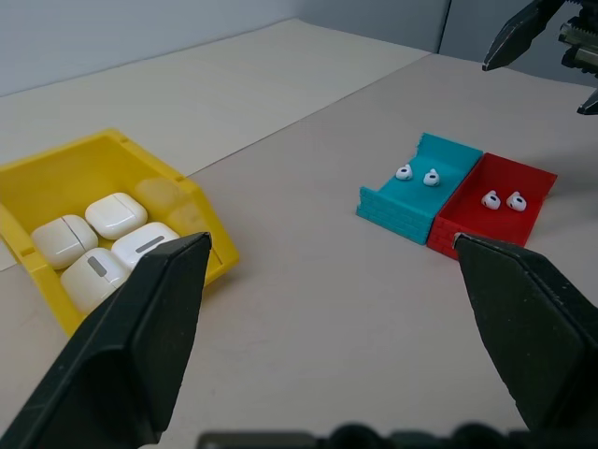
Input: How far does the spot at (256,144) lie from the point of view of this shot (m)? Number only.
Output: 0.442
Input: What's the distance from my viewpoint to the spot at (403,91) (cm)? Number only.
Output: 58.2
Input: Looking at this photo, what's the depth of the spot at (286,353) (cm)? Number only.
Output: 23.7
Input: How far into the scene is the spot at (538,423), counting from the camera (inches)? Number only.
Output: 2.7
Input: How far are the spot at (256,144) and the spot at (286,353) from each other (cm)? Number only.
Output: 27.6
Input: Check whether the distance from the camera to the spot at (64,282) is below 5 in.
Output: No.
